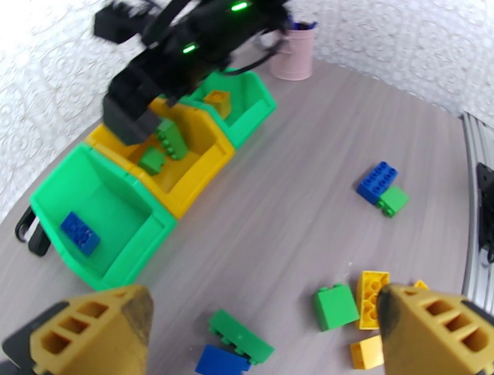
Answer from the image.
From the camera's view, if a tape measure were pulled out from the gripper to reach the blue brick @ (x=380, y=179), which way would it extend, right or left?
Right.

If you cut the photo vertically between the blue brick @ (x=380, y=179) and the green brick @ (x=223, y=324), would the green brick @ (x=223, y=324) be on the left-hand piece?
Yes.

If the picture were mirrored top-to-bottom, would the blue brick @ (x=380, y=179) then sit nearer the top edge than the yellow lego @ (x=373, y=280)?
No.

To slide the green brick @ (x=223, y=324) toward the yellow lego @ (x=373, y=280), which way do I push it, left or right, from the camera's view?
Right.

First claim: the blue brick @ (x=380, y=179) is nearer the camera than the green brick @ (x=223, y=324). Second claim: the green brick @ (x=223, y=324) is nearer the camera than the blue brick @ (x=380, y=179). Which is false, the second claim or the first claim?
The first claim.

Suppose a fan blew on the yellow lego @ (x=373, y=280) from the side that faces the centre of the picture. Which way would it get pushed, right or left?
Right.

